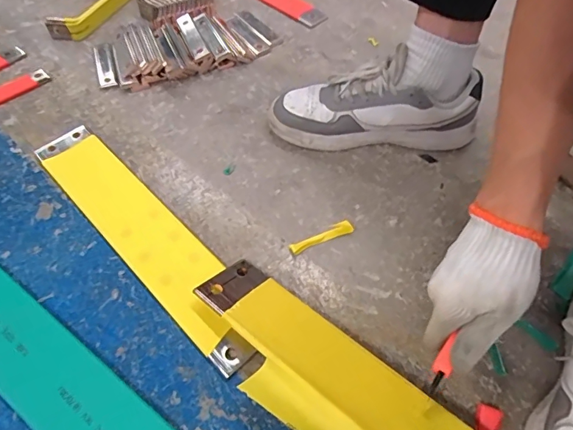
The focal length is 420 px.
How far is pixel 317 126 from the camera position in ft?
1.869

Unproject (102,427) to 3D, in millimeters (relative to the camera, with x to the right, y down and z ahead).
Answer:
(-171, 197, 381)

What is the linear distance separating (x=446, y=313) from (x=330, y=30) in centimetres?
56.9

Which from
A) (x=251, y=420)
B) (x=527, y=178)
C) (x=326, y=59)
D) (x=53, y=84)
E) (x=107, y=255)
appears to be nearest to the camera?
(x=527, y=178)

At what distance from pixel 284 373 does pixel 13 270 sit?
1.091 feet

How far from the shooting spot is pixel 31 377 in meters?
0.401

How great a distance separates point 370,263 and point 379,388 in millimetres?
148

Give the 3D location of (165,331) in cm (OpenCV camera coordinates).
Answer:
(-13.0, 12.5, 44.4)

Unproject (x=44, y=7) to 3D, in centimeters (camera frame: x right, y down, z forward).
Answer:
(-44.5, -38.3, 75.1)

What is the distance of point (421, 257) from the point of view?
20.04 inches

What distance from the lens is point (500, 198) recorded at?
0.369 metres

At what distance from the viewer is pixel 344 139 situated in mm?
583

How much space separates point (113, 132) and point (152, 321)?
29.4cm

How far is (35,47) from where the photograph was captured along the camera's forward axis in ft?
2.223

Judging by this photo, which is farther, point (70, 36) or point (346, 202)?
point (70, 36)

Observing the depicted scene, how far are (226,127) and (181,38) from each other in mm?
184

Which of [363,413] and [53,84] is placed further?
[53,84]

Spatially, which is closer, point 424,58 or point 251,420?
point 251,420

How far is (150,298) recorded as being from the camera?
462mm

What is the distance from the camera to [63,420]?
0.382 meters

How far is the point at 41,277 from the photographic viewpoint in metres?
0.466

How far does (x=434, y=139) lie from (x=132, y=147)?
41.8 centimetres

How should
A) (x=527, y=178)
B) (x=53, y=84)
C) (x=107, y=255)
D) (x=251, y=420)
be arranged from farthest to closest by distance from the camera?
(x=53, y=84)
(x=107, y=255)
(x=251, y=420)
(x=527, y=178)
